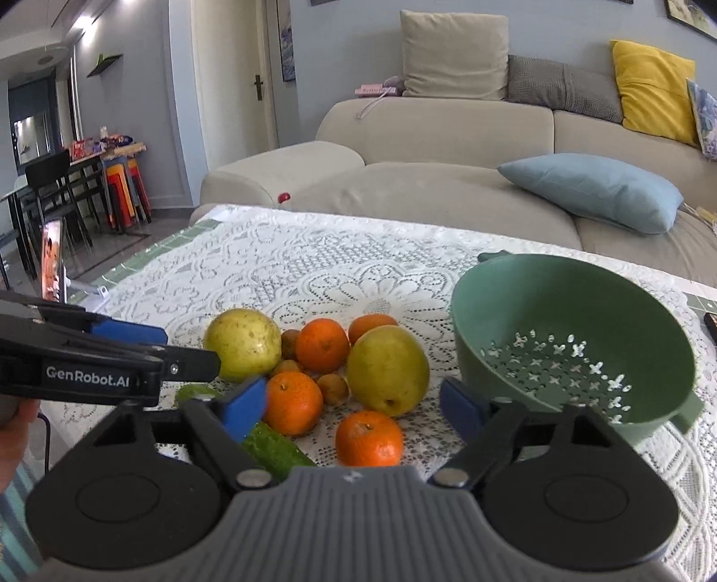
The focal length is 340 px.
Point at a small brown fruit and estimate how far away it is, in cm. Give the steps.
Pixel: (334, 388)
Endpoints: (328, 374), (340, 404)
Size in the image = √((340 − 328)² + (404 − 374)²) = 32 px
Physical size ≈ 2.5 cm
Distance = focal length × physical size ÷ size in the image = 340 × 2.5 ÷ 32 = 26.6 cm
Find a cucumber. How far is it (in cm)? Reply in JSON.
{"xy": [269, 447], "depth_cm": 18.2}
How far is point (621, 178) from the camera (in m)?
0.51
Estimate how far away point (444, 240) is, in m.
0.52
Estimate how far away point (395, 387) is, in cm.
21.3
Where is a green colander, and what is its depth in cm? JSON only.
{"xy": [551, 332], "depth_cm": 28.5}
